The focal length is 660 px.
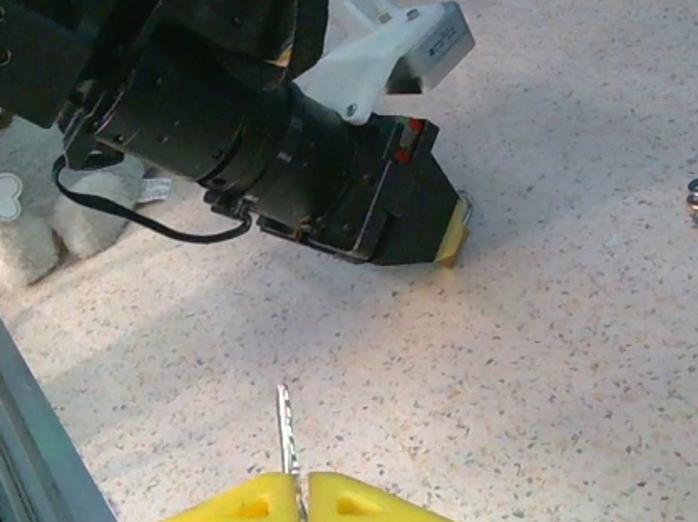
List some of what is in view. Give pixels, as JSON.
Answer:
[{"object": "key", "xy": [287, 447]}]

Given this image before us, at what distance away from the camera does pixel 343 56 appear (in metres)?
0.302

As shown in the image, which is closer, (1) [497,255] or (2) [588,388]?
(2) [588,388]

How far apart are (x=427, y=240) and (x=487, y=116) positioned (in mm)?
174

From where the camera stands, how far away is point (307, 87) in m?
0.305

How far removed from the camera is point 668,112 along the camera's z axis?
0.408 meters

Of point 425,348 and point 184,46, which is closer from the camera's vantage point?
point 184,46

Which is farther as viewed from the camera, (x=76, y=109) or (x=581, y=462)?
(x=581, y=462)

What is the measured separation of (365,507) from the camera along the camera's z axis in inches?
3.14

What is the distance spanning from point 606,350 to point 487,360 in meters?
0.054

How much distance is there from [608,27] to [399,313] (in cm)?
28.5

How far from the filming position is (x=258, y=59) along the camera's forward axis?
0.750 ft

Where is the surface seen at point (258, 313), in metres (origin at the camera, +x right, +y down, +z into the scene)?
(-0.056, 0.032, 0.401)

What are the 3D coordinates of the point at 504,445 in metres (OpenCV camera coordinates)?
(0.068, 0.081, 0.293)

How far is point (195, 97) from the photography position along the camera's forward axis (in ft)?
0.764

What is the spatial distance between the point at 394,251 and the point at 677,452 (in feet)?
0.471

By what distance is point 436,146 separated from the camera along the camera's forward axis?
0.460 metres

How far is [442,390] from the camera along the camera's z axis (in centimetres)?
32.3
